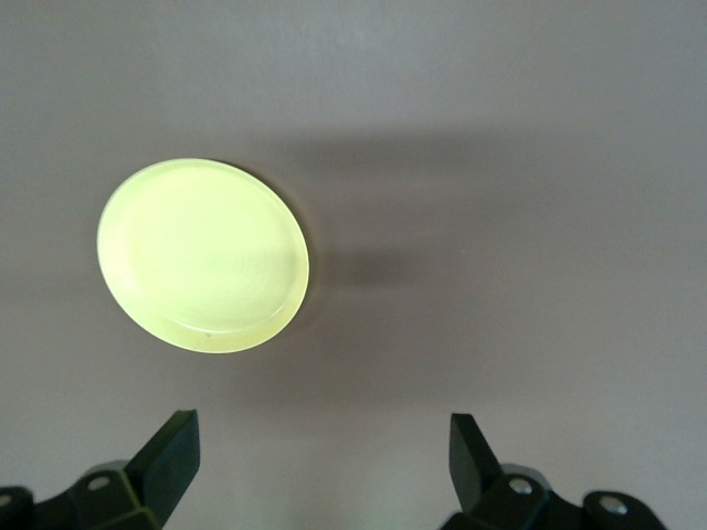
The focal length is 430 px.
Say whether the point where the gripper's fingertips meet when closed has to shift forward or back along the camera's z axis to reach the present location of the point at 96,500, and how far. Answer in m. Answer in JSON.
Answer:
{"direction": "back", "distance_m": 0.065}

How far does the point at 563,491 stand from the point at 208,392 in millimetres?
433

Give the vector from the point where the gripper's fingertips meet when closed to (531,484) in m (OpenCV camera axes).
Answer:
(0.053, -0.007, -0.061)

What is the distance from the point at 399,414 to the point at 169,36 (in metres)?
0.413

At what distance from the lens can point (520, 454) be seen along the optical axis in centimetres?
48.7

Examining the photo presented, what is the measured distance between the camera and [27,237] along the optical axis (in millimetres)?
388

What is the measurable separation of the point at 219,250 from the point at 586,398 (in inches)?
16.14

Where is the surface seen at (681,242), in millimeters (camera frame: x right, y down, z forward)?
(299, -22, 390)

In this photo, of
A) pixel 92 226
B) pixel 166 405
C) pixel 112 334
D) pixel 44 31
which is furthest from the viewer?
pixel 166 405

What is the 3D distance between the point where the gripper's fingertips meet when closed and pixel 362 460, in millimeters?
368

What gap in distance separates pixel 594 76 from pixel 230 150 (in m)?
0.301

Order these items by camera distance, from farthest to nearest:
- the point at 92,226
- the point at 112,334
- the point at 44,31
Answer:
the point at 112,334 > the point at 92,226 > the point at 44,31

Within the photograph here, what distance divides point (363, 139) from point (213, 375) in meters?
0.285

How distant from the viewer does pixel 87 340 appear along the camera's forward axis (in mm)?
430

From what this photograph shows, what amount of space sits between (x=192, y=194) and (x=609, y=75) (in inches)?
14.03

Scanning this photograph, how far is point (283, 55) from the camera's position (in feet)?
1.084

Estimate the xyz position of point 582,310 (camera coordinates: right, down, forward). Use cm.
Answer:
(22.2, 4.3, 41.7)

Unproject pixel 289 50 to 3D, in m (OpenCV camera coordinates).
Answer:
(-0.051, -0.168, 0.329)

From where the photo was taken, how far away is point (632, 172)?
366mm

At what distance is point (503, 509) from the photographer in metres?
0.095

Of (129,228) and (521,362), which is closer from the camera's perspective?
(129,228)

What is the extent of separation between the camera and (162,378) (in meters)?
0.448

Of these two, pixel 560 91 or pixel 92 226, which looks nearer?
pixel 560 91

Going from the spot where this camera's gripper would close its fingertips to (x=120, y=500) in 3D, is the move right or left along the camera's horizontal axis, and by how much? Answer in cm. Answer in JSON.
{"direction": "left", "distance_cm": 4.5}

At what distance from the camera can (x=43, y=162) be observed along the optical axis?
0.362 metres

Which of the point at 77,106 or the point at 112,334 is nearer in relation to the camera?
the point at 77,106

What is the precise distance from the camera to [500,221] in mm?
382
